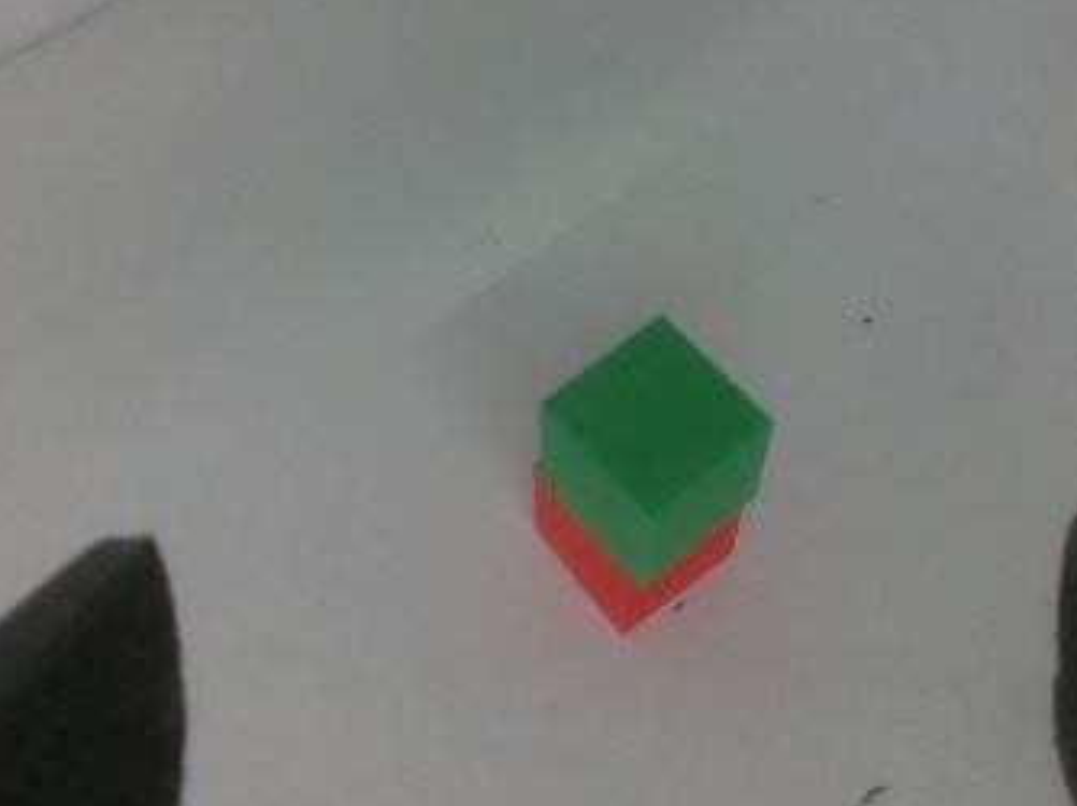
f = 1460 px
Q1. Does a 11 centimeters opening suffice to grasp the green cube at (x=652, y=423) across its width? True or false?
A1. True.

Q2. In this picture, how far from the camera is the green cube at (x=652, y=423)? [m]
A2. 0.429

